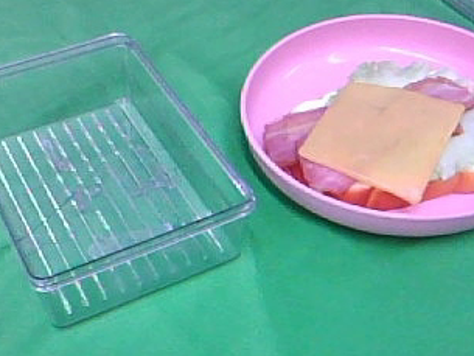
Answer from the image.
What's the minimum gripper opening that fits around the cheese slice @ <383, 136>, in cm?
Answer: 7.9 cm
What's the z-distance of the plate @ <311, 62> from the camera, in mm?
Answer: 573 mm
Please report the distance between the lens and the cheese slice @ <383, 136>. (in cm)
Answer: 49.3 cm
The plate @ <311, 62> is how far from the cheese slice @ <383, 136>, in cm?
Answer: 11.0 cm
